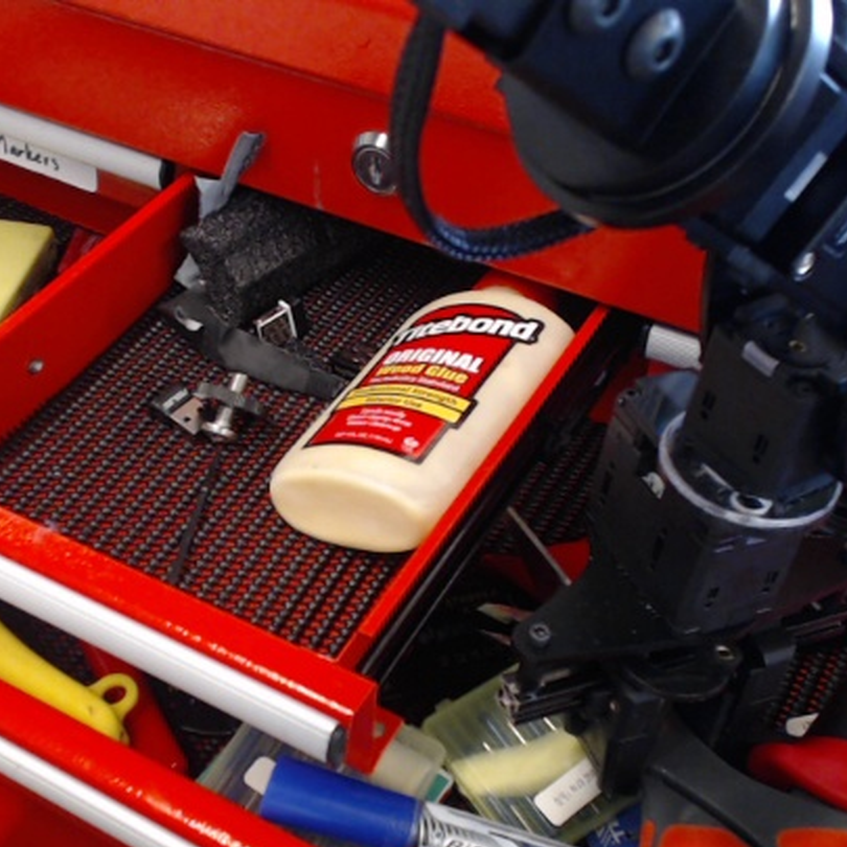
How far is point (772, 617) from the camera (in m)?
0.313
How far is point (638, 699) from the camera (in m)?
0.310
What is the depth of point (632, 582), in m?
0.315
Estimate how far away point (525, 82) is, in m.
0.148
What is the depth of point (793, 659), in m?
0.325
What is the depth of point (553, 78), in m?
0.150
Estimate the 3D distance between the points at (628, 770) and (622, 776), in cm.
0.3
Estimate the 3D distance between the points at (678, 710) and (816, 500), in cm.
10.9
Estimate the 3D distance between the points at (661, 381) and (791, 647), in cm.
7.8
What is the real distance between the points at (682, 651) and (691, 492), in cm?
6.5
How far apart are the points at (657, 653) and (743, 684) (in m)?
0.027
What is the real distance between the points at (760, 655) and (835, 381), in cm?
9.8
